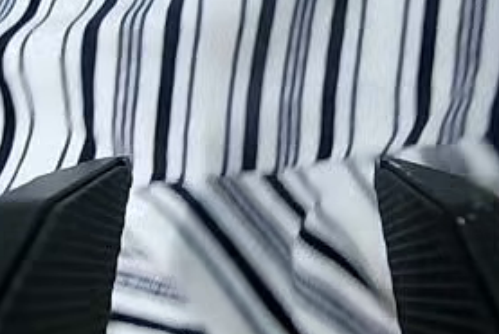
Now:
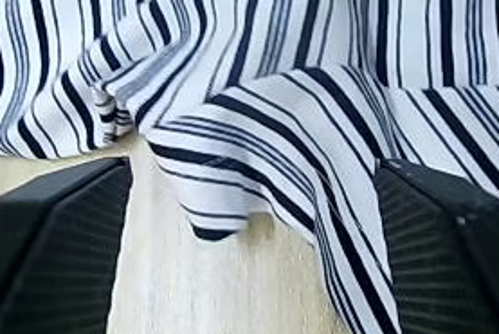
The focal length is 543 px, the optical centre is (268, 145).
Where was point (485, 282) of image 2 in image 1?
on the gripper
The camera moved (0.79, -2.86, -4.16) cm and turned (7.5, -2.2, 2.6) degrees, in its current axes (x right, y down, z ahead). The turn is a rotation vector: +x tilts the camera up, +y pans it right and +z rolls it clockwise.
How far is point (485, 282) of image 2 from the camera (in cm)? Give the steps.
Match in image 1: it moves with the camera, so can't triangulate
Depth by eye ≈ 6.1 cm
